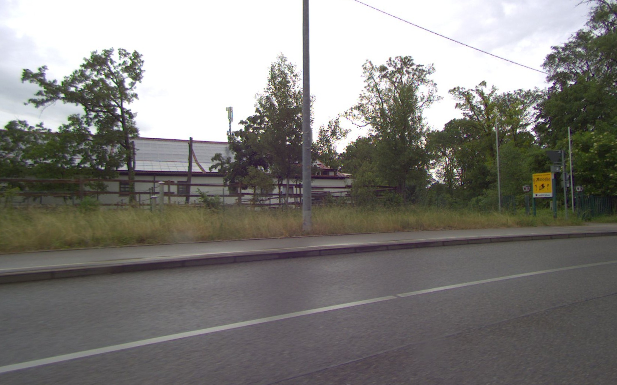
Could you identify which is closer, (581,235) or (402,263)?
(402,263)

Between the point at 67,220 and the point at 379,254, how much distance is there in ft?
26.3

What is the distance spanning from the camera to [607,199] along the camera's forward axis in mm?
26343

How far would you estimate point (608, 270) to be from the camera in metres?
7.40

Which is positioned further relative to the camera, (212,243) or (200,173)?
(200,173)

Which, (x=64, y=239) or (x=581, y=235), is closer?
(x=64, y=239)

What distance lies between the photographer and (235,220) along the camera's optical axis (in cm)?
1165

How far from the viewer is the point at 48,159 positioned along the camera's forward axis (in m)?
38.6

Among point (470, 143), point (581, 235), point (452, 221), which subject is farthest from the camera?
point (470, 143)

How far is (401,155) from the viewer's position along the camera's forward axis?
1996 cm

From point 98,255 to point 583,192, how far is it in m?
30.2

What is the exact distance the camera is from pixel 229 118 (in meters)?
65.8

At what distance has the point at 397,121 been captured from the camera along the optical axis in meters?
20.8

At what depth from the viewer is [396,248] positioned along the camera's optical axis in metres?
9.22

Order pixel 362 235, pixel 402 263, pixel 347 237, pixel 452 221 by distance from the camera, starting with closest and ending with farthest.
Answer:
1. pixel 402 263
2. pixel 347 237
3. pixel 362 235
4. pixel 452 221

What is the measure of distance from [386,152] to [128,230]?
15226 millimetres

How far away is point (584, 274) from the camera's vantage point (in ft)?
23.2

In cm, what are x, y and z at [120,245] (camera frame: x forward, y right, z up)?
(853, -444, -122)

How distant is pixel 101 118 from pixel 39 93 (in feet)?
19.2

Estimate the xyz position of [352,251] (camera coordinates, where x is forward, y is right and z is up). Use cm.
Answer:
(842, 98, -129)

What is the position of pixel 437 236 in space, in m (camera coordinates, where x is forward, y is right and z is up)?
(10.67, 3.63, -1.19)

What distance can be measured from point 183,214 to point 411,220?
28.3ft

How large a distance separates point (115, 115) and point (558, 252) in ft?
127
